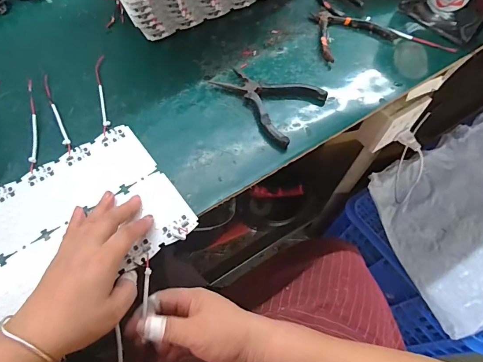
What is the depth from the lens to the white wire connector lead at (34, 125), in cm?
47.1
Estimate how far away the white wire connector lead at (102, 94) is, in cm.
49.8
